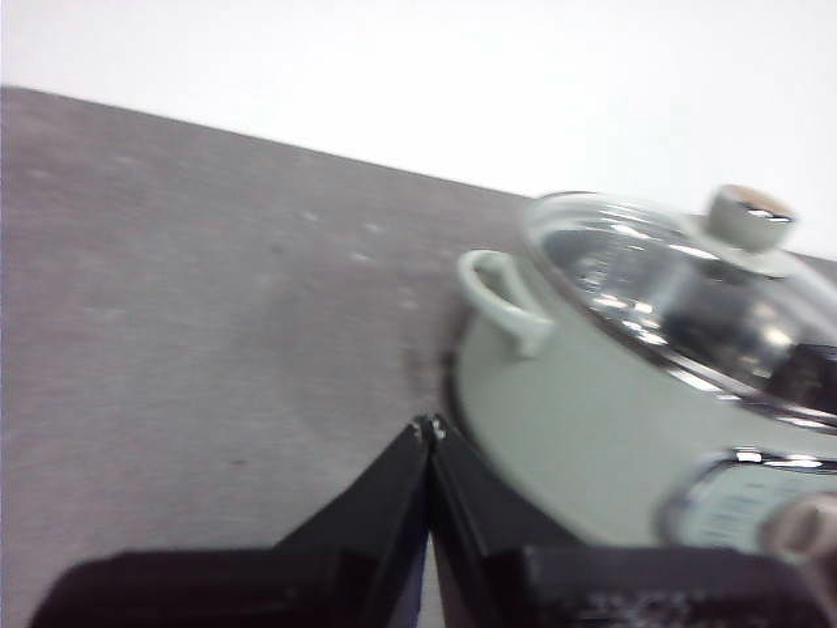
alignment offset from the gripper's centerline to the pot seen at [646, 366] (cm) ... 10.2 to the right, 4.8 down
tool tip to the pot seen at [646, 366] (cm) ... 17.8
